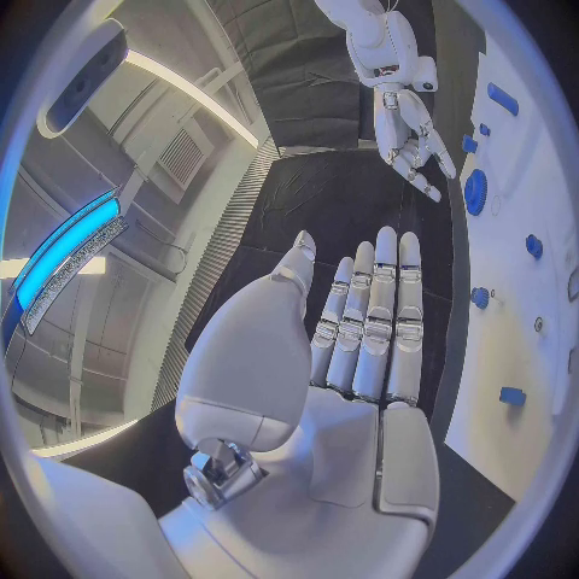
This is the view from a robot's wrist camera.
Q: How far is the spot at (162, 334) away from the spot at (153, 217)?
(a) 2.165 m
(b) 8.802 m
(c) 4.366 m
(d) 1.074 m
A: d
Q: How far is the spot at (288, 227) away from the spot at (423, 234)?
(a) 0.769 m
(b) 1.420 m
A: a
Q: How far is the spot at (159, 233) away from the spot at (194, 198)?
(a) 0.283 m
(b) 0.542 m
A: b
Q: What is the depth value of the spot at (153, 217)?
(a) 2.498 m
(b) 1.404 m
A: b
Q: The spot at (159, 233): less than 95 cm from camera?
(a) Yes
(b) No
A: b
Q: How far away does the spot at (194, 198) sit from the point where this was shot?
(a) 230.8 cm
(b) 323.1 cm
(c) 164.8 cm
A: c
